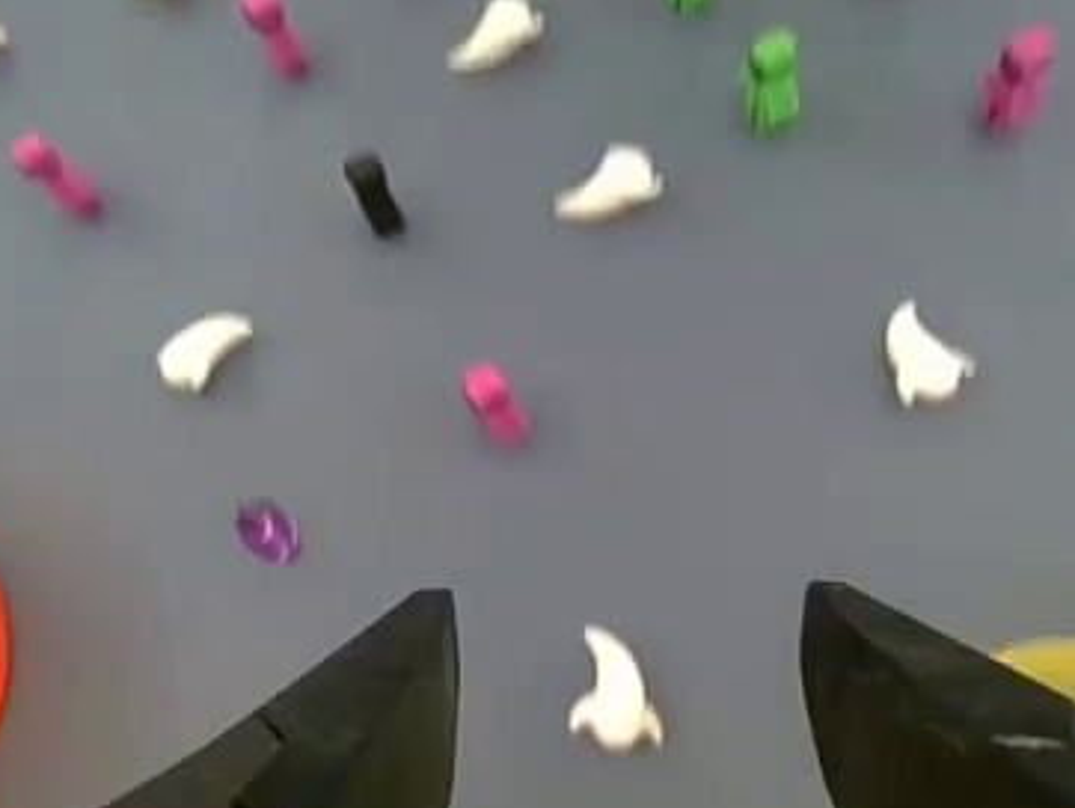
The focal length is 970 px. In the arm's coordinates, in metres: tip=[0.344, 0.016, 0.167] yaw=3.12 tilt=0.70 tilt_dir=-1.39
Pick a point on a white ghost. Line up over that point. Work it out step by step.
White ghost: at (610, 690)
Going straight down, the gripper lands at: (674, 743)
Error right in the picture ≈ -0.016 m
Error up in the picture ≈ 0.014 m
Picture right, in the arm's axes = (cos(yaw), sin(yaw)) = (cos(3.12), sin(3.12)) = (-1.000, 0.022)
Picture up, in the arm's axes = (-sin(yaw), cos(yaw)) = (-0.022, -1.000)
Move = error right × picture right + error up × picture up = -0.016 × (-1.000, 0.022) + 0.014 × (-0.022, -1.000) = (0.016, -0.014) m
Goal = tip + move = (0.344, 0.016) + (0.016, -0.014) = (0.360, 0.002) m
Distance to move = √(0.016² + (-0.014)²) = 0.021 m
Lined up already (within 0.02 m)? 0.021 ≥ 0.02, so no
